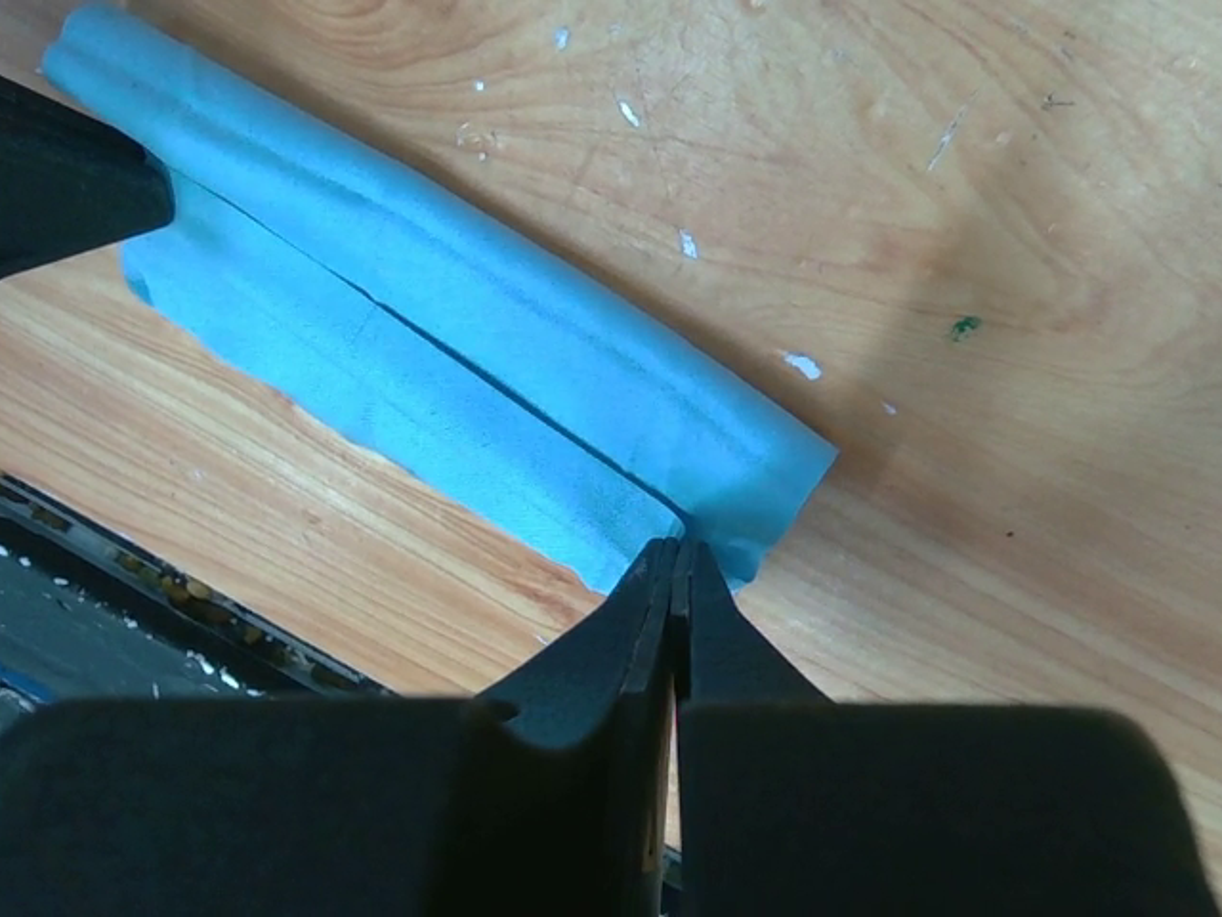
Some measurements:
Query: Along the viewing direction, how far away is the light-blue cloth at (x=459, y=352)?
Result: 148 millimetres
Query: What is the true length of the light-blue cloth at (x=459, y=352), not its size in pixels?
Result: 126 millimetres
